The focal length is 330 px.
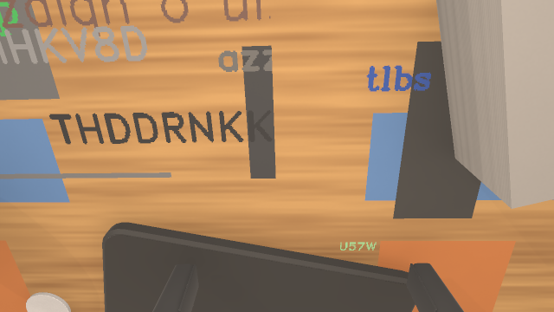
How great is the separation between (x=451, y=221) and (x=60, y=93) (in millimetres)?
170

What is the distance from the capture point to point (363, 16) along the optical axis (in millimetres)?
112

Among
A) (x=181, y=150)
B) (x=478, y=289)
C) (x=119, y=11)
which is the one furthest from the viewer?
(x=478, y=289)

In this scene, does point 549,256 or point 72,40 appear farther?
point 549,256

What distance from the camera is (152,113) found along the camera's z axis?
0.423 ft

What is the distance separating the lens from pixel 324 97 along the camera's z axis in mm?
124

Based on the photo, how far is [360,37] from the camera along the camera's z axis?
0.12 m

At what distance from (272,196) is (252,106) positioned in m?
0.04

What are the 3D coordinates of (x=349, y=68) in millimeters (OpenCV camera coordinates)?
(26, -32, 119)

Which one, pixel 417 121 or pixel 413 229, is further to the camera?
pixel 413 229

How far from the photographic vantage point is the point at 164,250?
146 millimetres

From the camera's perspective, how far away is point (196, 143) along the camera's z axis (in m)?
0.13

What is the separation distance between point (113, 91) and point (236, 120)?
0.05 metres

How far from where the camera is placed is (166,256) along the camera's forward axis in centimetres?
14.8

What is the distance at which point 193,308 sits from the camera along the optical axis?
0.16 m

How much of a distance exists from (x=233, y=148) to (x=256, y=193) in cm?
2.3

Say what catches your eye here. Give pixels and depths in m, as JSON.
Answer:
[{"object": "coin", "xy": [47, 303], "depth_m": 0.171}, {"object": "phone", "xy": [241, 276], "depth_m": 0.151}]

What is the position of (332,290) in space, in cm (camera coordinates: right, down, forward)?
(2.6, 6.3, 15.2)
